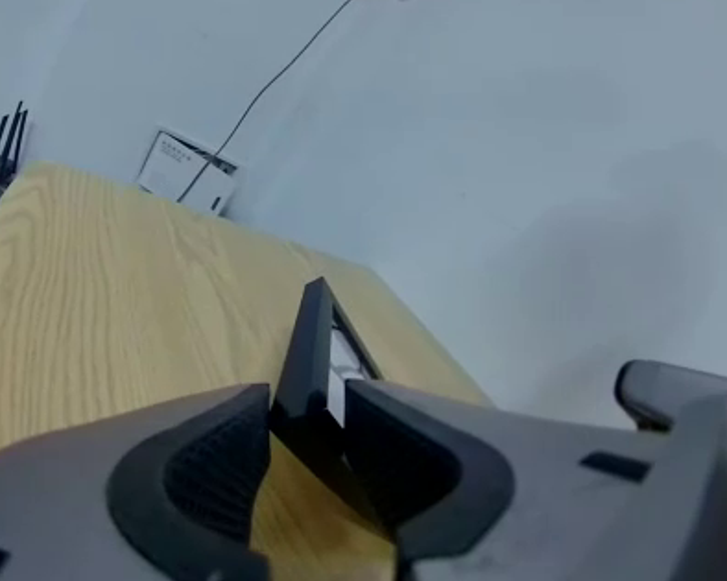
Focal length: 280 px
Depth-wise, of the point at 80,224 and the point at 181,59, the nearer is the point at 80,224.
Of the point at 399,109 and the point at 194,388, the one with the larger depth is the point at 399,109.
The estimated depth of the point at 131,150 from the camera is 54.6 cm.
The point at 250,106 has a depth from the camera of 67.1 cm.
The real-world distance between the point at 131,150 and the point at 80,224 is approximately 69.3 cm.
